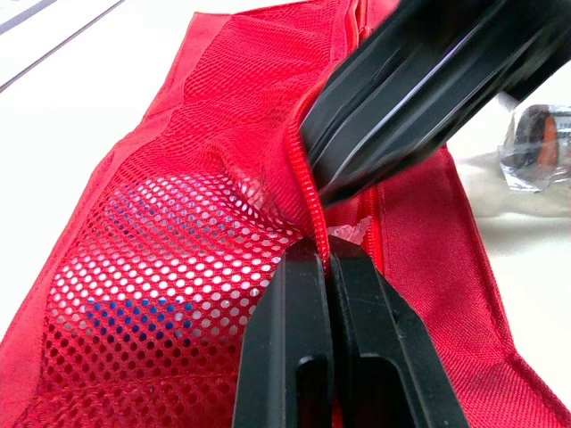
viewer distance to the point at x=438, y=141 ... 9.0 cm.
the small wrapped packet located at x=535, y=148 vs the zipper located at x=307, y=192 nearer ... The zipper.
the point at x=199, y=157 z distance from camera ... 14.2 cm.
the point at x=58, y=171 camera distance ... 21.6 cm.
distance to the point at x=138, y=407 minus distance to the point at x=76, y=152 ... -13.7 cm.
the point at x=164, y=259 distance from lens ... 10.8 cm.
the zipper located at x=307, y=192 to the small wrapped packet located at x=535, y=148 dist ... 12.3 cm.
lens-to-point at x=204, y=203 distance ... 11.9 cm.
